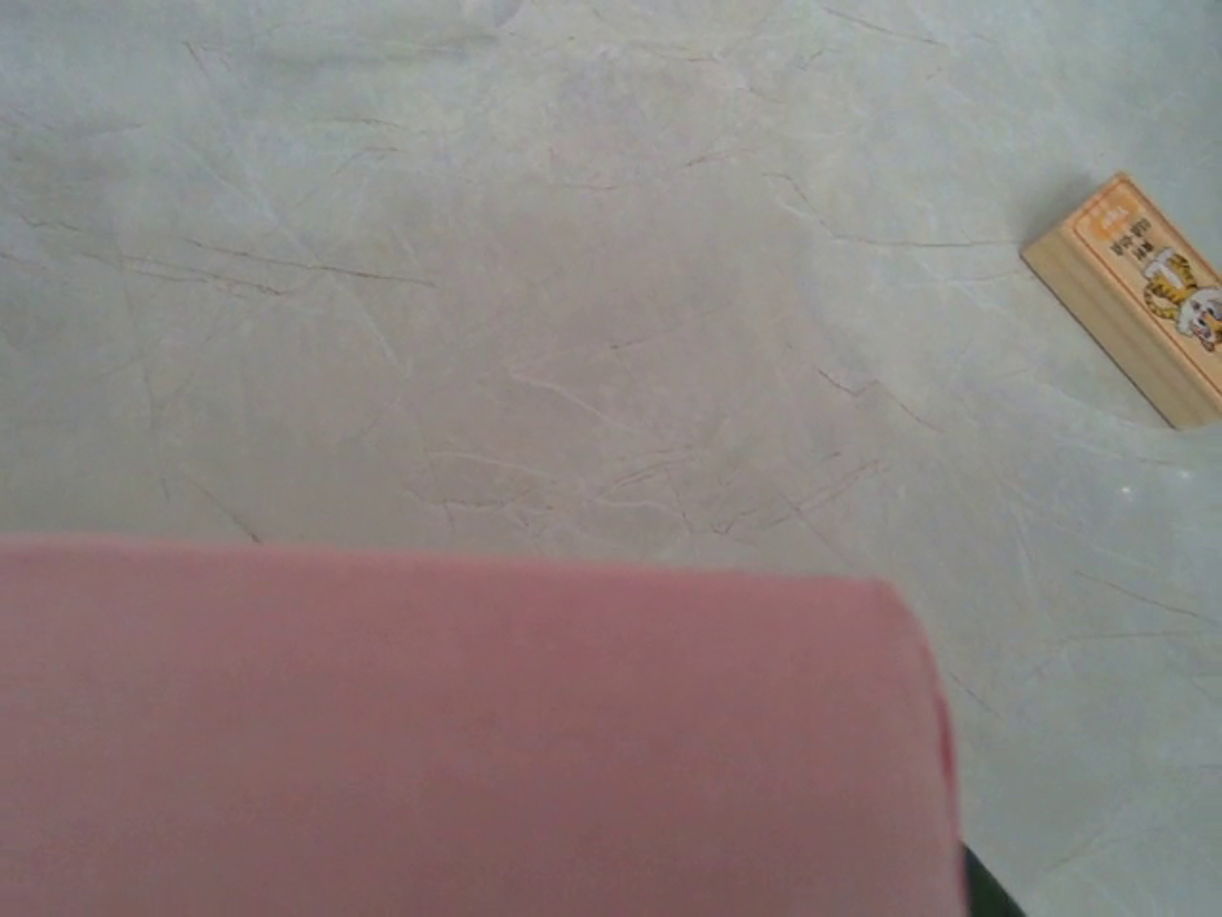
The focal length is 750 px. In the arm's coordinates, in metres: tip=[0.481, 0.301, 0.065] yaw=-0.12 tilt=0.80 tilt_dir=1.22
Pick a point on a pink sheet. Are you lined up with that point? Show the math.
Pink sheet: pixel (260, 730)
Going straight down, the gripper lands at: (552, 733)
Gap right in the image ≈ -0.045 m
Gap up in the image ≈ 0.001 m
Image right, in the arm's axes = (cos(yaw), sin(yaw)) = (cos(-0.12), sin(-0.12)) = (0.993, -0.120)
Image up, in the arm's axes = (-sin(yaw), cos(yaw)) = (0.120, 0.993)
Move = gap right * image right + gap up * image up = -0.045 * (0.993, -0.120) + 0.001 * (0.120, 0.993) = (-0.045, 0.006) m
New position = tip + move = (0.481, 0.301) + (-0.045, 0.006) = (0.436, 0.307) m
Length of the move = sqrt((-0.045)^2 + 0.006^2) = 0.045 m
Lined up (within 0.02 m)? 0.045 >= 0.02, so no
